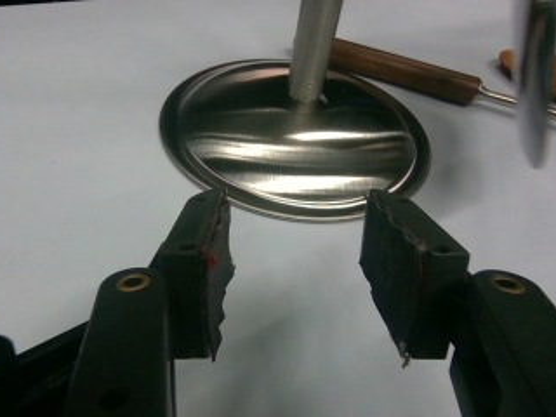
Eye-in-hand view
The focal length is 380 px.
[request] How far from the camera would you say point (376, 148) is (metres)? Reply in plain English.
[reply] Along the camera's viewing axis, point (376, 148) is 0.188 metres out.
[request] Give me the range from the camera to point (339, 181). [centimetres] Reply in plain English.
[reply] Looking through the camera, point (339, 181) is about 17.2 centimetres away.
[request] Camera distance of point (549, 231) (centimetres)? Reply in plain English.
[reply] From the viewpoint of this photo, point (549, 231) is 17.6 centimetres away.
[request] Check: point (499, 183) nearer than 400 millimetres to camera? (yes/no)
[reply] Yes
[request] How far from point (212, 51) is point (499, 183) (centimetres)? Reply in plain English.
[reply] As the crow flies, point (499, 183) to point (212, 51) is 19.4 centimetres.
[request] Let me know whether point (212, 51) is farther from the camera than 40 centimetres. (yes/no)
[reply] No
